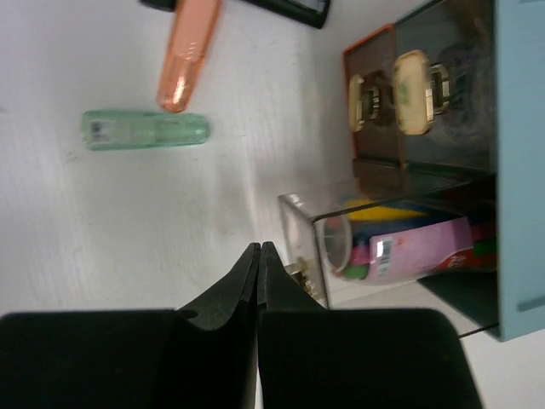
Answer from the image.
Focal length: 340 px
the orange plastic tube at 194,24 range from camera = 0.224 metres
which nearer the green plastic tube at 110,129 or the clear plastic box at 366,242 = the clear plastic box
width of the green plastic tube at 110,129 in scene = 0.025 metres
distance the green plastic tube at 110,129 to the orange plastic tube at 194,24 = 0.091 metres
